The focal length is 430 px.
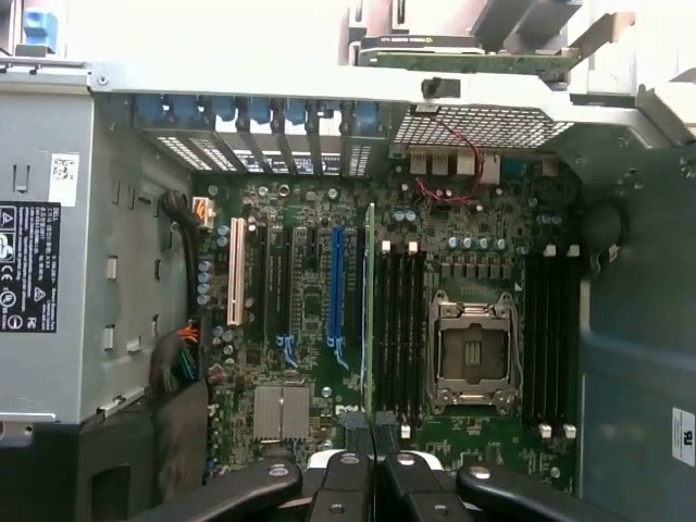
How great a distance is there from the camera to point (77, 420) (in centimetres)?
20.9

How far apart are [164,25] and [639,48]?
43.6 centimetres

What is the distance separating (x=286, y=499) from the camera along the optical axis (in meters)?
0.085

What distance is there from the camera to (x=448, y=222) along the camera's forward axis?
36.3 cm

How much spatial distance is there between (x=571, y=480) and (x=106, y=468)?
0.354 metres

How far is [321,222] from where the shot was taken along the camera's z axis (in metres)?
0.360

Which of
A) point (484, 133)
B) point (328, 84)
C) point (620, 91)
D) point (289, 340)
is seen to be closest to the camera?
point (328, 84)

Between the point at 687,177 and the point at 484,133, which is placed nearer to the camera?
the point at 687,177

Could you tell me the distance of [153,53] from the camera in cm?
37.6

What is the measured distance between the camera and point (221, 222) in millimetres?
357

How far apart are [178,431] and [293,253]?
155 millimetres

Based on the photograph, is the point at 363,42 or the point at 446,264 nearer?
the point at 363,42

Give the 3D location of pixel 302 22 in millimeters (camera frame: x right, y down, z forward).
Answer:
(-40, -218, 381)

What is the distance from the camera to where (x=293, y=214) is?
36.0 centimetres

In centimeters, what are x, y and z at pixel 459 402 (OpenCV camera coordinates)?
(9.3, 11.4, 35.5)

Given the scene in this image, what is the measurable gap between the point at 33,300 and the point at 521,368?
0.343m

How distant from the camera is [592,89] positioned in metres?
0.231
